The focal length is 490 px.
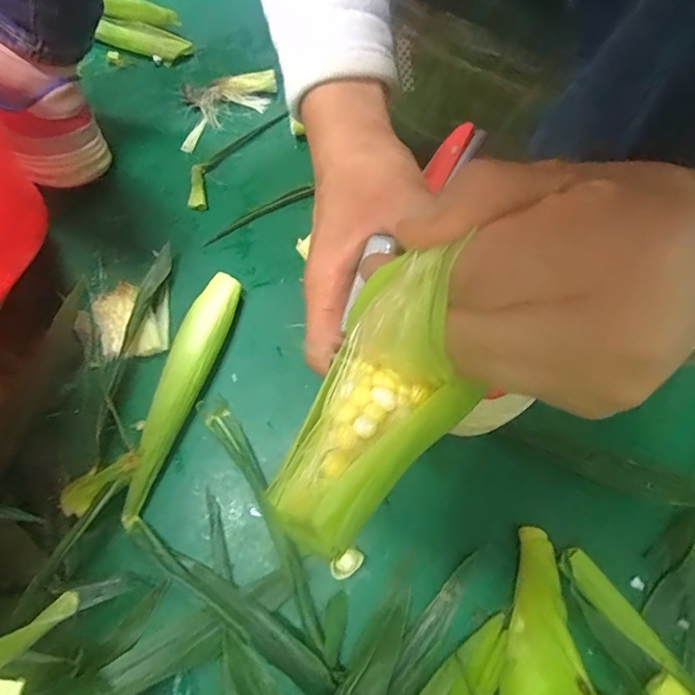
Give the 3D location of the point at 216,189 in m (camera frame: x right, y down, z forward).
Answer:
(-0.133, -0.161, 0.487)

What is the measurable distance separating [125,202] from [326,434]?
17.11 inches

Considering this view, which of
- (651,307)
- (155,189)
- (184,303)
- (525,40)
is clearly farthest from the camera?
(155,189)

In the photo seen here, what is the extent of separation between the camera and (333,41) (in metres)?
0.236

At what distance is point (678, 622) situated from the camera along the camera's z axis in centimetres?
35.7

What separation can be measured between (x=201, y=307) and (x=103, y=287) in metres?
0.111

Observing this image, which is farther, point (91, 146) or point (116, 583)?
point (91, 146)

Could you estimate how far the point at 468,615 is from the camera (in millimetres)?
357

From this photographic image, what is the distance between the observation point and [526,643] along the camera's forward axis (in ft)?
1.026

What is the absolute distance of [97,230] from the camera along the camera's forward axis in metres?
0.473

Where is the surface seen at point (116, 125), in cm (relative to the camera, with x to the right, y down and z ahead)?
(-25.7, -24.6, 52.8)

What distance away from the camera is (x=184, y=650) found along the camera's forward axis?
1.072 feet

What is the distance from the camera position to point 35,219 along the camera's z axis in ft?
1.232

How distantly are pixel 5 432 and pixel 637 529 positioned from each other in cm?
50.1

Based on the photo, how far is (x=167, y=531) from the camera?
0.379 m

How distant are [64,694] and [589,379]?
0.351m

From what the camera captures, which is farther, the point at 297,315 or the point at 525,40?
the point at 297,315

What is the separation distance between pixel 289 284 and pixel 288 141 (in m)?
0.178

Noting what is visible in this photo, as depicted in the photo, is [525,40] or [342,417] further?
[525,40]

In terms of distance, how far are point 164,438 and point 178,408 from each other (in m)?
0.025

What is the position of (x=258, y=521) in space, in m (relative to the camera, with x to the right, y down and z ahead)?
(-0.070, 0.135, 0.379)

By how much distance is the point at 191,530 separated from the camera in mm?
380

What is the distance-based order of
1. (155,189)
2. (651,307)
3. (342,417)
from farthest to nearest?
(155,189) > (342,417) > (651,307)
